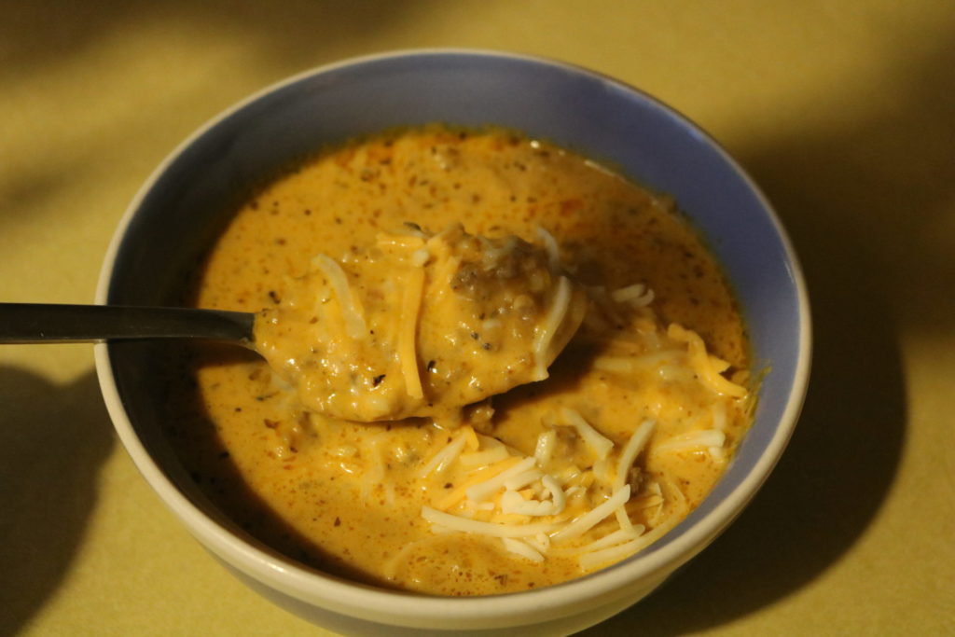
Compute the depth of the soup on spoon located at [422, 324] in camera coordinates.

Approximately 265 millimeters.

Compute the depth of the shredded cheese located at [483, 526] in camera coordinates.

Approximately 264 millimeters.

Compute the depth of the bowl interior located at [476, 104] in camera coordinates.

Approximately 332 millimeters.

Compute the depth of the spot at [564, 538] in camera coordinates.

Approximately 264 millimeters.

